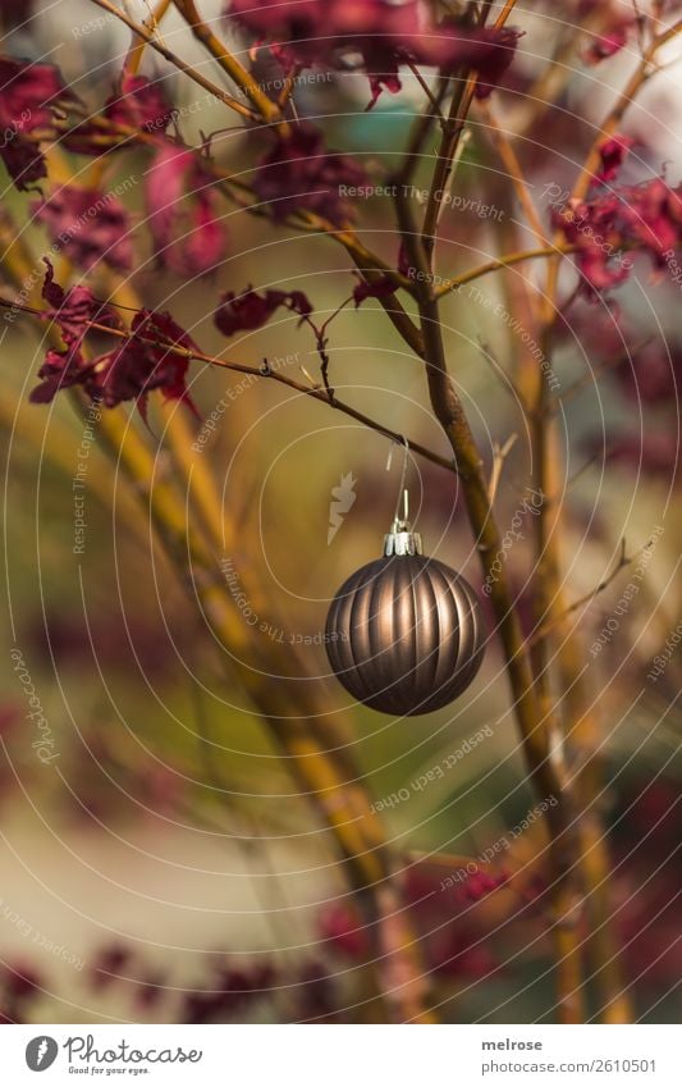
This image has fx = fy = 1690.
1. Judging by the image, how wide do you think the christmas ornament seen at <404, 629> is? In cm, please. Answer in JSON.
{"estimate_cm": 5.7}
2. Between the christmas ornament seen at <404, 629> and the thin hanging string seen at <403, 480>, who has larger size in reality? Answer in JSON.
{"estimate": "christmas ornament"}
3. depth from camera for the christmas ornament seen at <404, 629>
In cm, please. Answer in JSON.
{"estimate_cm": 61.6}
